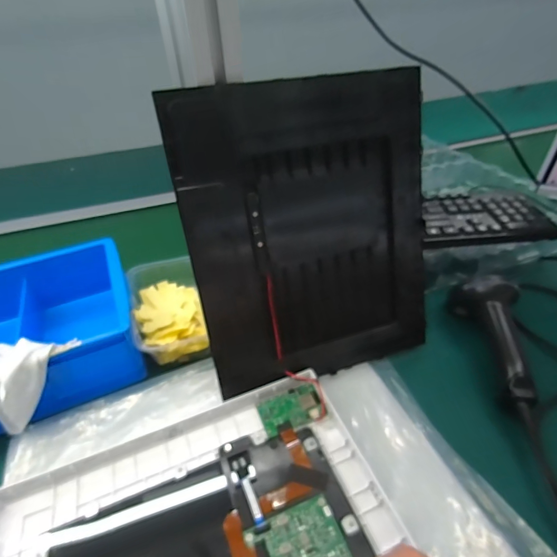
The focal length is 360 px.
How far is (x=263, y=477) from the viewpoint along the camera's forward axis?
12.24 inches

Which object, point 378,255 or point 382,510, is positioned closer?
point 382,510

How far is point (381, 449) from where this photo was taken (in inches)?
12.94

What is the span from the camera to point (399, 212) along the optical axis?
1.196 ft

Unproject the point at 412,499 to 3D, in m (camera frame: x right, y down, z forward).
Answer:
(0.112, 0.184, 0.297)

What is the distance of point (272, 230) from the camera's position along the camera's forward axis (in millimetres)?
331

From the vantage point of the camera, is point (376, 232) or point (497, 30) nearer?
point (376, 232)

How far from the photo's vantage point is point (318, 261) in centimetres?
35.6

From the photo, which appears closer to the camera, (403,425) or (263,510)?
(263,510)

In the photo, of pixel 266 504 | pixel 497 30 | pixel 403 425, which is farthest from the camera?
pixel 497 30

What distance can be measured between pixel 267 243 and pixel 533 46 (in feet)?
1.748

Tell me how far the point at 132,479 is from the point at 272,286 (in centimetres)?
21.3

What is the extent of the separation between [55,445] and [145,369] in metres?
0.109

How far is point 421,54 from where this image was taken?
711mm

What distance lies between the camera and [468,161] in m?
0.682

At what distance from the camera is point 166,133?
282 millimetres

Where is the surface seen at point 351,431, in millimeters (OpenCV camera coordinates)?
(70, 147, 345)

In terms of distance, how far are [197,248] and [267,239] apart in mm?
64

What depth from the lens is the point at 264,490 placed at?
30.2 cm

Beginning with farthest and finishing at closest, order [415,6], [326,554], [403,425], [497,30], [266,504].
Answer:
[415,6], [497,30], [403,425], [266,504], [326,554]

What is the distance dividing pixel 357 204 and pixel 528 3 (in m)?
0.452

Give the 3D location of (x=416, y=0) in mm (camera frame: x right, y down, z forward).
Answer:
(258, -518, 666)

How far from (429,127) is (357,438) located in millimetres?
686
